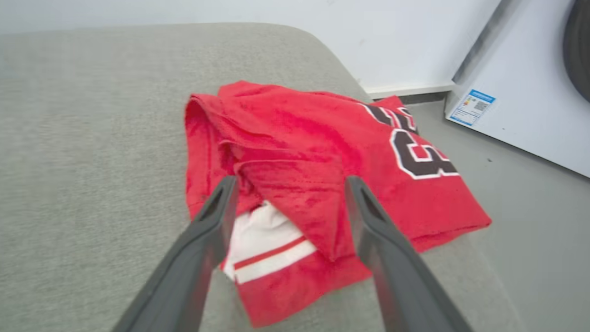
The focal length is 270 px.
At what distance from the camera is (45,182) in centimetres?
17.4

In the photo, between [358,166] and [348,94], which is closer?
[358,166]

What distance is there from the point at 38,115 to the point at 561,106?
1014 mm

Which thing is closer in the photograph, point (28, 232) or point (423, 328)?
point (423, 328)

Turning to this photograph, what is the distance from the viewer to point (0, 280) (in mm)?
136

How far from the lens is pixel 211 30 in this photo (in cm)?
35.3

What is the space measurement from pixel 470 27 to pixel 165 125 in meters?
0.81

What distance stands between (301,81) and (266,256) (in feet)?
0.69

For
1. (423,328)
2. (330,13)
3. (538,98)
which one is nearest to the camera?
(423,328)

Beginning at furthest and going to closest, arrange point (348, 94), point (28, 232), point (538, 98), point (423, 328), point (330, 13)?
point (538, 98) > point (330, 13) > point (348, 94) > point (28, 232) > point (423, 328)

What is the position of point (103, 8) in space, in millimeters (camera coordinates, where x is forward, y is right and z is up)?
(447, -324, 267)

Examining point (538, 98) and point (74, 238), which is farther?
point (538, 98)

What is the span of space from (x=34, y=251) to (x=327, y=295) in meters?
0.17

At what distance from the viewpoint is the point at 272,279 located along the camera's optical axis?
0.491 feet

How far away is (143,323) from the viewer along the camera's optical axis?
56 millimetres

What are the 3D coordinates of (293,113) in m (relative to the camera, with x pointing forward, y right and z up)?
(0.198, -0.001, 0.038)

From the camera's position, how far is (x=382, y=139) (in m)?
0.20

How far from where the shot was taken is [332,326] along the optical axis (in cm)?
15.5

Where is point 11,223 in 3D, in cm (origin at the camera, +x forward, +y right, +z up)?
(15.4, -17.1, -3.5)

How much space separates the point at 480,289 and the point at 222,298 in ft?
0.57

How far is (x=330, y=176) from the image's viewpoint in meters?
0.17

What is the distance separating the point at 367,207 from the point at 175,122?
19.1cm

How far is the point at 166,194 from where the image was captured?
0.18m
